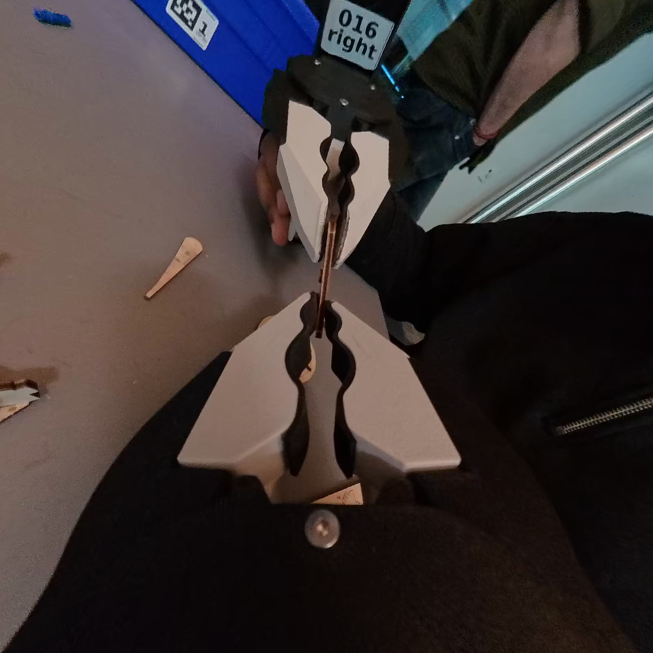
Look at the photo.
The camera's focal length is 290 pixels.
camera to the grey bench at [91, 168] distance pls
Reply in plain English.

It's 16.2 cm away.

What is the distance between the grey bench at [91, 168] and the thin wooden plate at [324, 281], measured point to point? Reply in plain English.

They're about 14.7 cm apart.

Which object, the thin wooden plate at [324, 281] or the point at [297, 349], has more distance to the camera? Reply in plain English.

I think the thin wooden plate at [324, 281].

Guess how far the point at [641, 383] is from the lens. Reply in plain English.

20.9 cm from the camera.

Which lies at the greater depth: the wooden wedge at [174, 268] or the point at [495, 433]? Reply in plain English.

The farther one is the wooden wedge at [174, 268].

